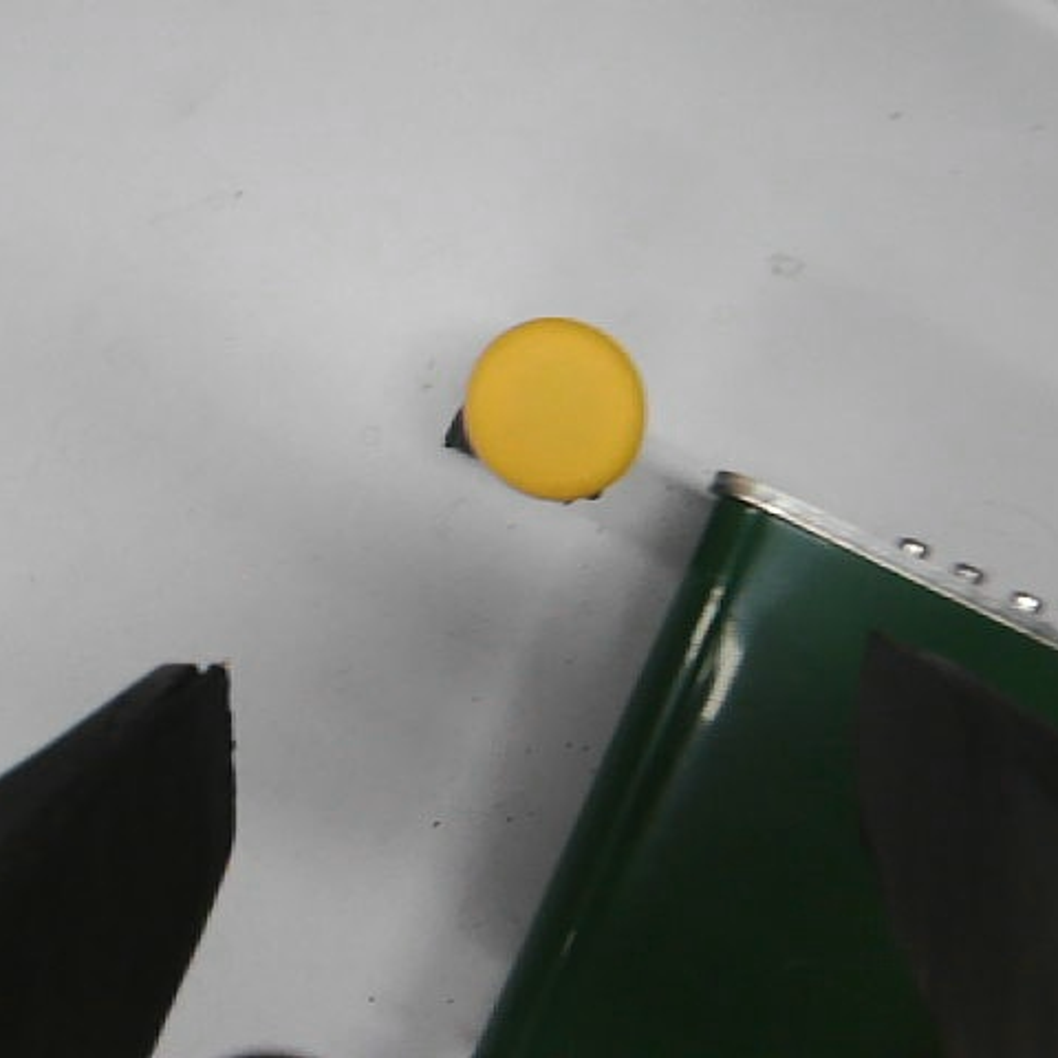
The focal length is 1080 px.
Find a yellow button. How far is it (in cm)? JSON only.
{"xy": [554, 406], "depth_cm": 22.5}
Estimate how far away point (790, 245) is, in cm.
30.8
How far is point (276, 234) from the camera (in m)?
0.293
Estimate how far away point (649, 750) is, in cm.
23.1
